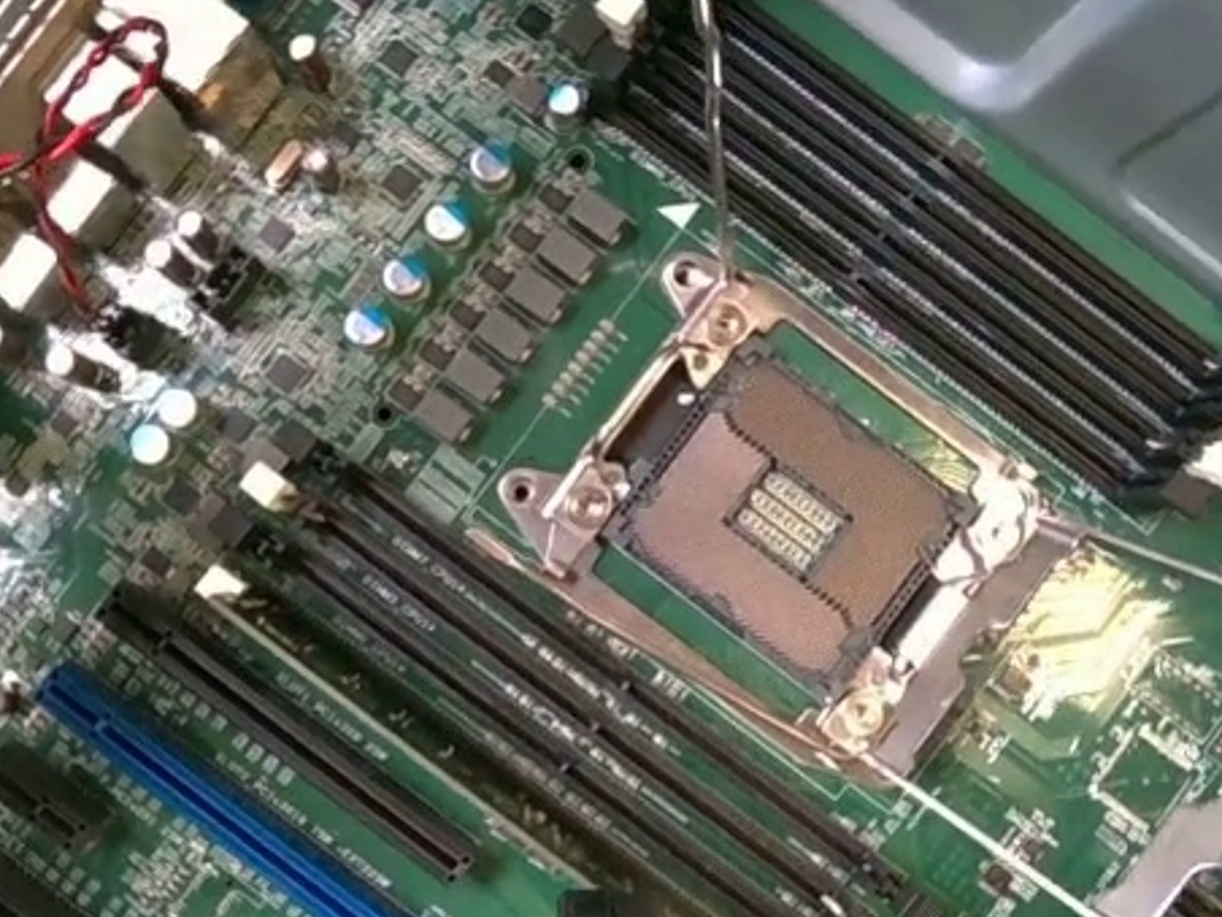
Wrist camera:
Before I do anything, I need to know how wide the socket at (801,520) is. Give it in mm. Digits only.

56

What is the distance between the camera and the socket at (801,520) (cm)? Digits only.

22.2

